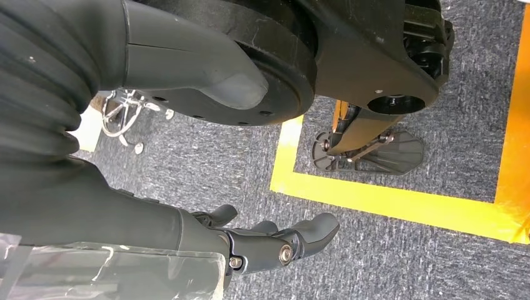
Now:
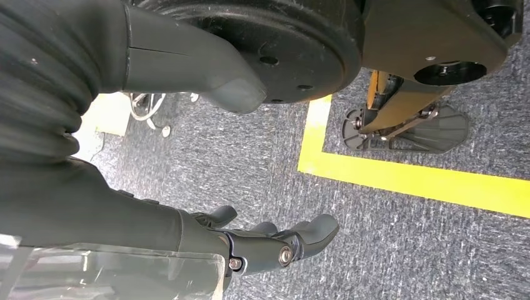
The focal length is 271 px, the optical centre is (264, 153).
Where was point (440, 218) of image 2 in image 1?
[401, 236]
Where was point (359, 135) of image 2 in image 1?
[327, 157]
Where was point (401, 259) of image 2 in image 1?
[367, 276]
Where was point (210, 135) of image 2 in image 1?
[184, 154]
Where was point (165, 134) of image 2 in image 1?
[137, 151]
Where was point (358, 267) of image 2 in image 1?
[327, 285]
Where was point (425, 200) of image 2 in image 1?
[388, 219]
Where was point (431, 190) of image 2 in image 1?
[393, 210]
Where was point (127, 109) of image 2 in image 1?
[99, 125]
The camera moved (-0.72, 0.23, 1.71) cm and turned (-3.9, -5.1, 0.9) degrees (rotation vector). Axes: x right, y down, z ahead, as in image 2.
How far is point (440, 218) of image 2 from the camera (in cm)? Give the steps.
In image 1: (401, 236)
Lens distortion: small
Corrected for the turn = (401, 236) rotated by (3.9, 5.1, -0.9) degrees = (431, 217)
Disparity in x = 431 − 440 = -9 px, too small to triangulate
Depth ≈ 50.5 cm
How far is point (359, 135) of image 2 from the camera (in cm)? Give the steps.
In image 1: (327, 157)
Lens distortion: small
Corrected for the turn = (327, 157) rotated by (3.9, 5.1, -0.9) degrees = (353, 137)
Disparity in x = 353 − 359 = -6 px, too small to triangulate
Depth ≈ 60.1 cm
